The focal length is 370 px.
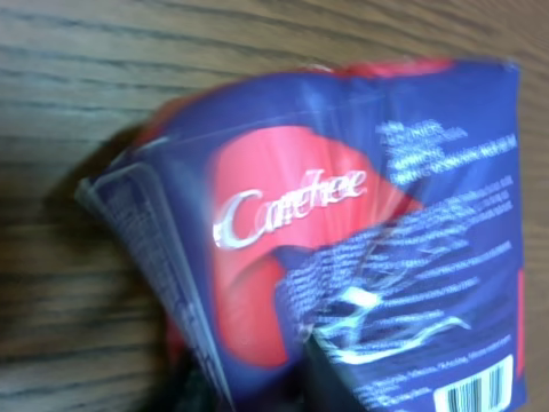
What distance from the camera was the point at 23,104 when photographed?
0.092 metres

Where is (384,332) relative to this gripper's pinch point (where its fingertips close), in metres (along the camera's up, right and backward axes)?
(0.001, 0.034, -0.004)

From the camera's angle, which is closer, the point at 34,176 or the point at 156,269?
the point at 156,269

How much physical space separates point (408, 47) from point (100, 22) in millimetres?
146

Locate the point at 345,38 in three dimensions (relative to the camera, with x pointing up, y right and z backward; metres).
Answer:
(0.072, 0.031, -0.160)

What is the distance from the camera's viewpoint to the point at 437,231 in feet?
0.346

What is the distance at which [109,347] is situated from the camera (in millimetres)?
109

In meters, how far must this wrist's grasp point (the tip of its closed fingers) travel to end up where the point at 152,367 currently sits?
0.045

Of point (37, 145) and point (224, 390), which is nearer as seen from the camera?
point (224, 390)

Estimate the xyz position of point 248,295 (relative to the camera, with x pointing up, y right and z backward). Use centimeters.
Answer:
(-1.8, -0.5, -7.3)

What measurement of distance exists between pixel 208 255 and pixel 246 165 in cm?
2.0

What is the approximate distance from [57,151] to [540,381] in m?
0.391

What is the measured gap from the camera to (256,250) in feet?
0.250

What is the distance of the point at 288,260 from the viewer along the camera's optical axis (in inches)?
3.13

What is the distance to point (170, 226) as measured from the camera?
72 mm

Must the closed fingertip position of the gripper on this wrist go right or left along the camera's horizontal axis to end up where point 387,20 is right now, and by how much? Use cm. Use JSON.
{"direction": "right", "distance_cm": 5.8}

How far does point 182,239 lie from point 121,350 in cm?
6.2

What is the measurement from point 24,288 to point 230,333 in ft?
0.207

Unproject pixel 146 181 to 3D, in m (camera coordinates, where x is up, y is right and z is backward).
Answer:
(0.005, -0.026, -0.074)

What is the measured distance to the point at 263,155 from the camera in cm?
7.7

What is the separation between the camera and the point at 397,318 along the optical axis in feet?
0.329

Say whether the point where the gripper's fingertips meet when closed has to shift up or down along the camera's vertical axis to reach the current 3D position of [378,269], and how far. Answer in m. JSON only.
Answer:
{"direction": "up", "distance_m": 0.018}

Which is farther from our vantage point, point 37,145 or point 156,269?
point 37,145

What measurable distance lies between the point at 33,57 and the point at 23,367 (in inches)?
3.27

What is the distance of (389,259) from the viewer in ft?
0.327
